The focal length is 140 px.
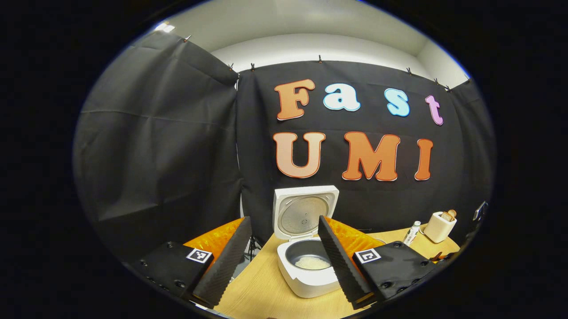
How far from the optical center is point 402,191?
0.623 meters

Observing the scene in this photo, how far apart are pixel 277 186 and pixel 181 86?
0.875 m

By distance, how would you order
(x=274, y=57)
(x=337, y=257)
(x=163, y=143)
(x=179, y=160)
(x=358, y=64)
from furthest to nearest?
1. (x=274, y=57)
2. (x=358, y=64)
3. (x=179, y=160)
4. (x=163, y=143)
5. (x=337, y=257)

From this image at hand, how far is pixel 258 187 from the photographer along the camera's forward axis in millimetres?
936

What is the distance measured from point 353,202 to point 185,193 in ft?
2.913

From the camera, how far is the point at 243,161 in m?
0.939

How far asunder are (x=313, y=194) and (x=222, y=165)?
2.012 ft

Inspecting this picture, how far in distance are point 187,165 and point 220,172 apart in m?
0.233

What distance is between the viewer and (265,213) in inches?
37.58

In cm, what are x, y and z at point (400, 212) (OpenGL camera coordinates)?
(74.0, -37.6, -62.8)

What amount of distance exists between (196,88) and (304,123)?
2.211 feet

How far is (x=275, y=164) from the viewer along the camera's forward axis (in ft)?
2.879

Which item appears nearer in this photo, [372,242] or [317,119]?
[372,242]

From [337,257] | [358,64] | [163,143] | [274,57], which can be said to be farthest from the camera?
[274,57]

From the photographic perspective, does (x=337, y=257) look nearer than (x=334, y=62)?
Yes

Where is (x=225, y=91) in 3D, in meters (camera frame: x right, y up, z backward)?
(-0.413, 0.552, -0.814)

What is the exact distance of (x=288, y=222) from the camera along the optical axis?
388mm

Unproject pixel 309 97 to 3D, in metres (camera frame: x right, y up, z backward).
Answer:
(0.154, 0.442, -0.779)

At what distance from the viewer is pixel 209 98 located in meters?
0.685

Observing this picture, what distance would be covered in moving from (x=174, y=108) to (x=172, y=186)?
40.7 cm

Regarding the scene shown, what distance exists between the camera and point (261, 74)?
862 mm

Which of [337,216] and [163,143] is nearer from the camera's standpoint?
[163,143]

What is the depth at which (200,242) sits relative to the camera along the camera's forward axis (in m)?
0.082
